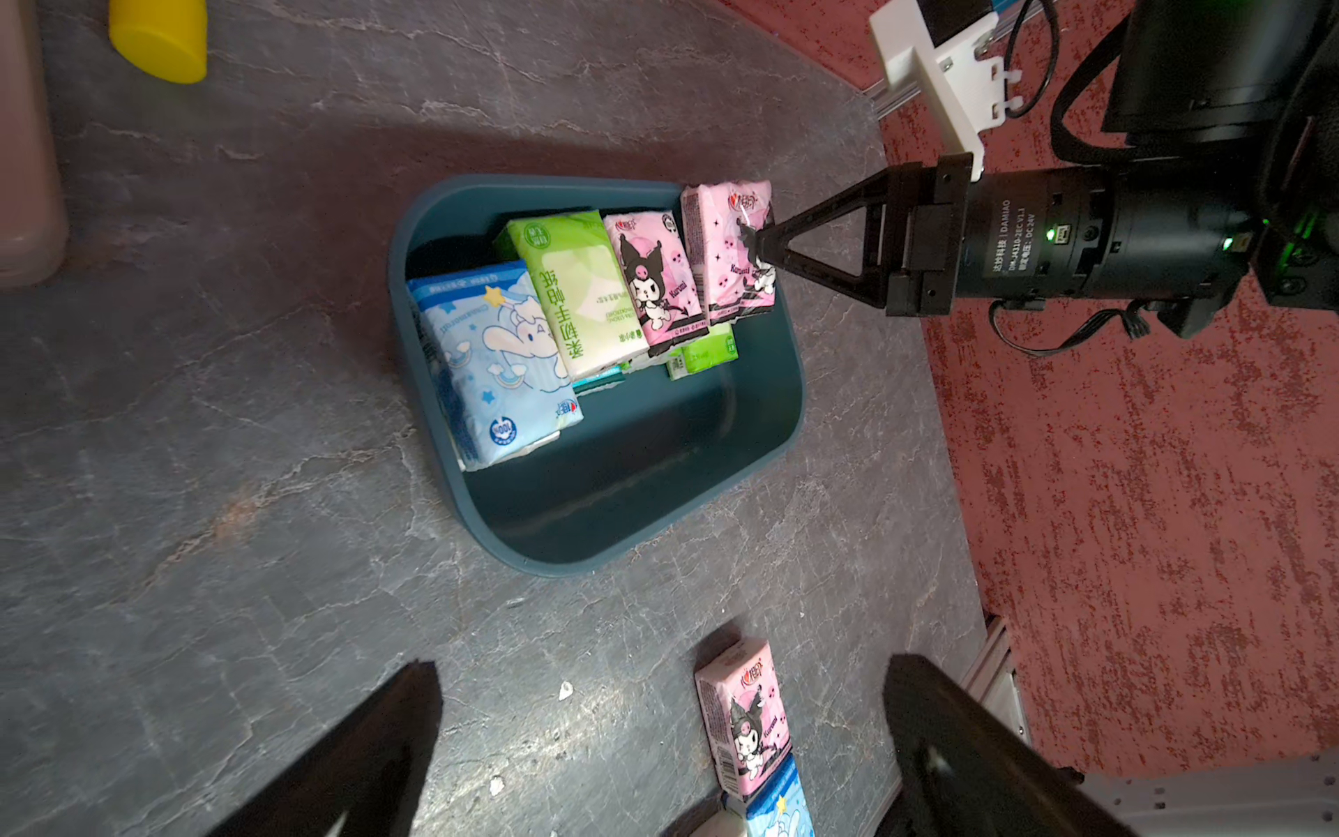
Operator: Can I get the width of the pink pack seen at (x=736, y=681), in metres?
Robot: 0.055 m.
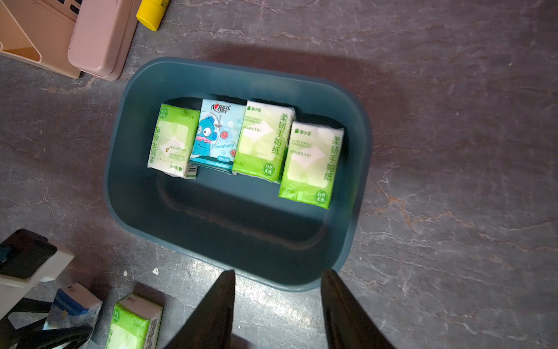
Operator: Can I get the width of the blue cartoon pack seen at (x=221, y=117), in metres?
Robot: 0.048 m.
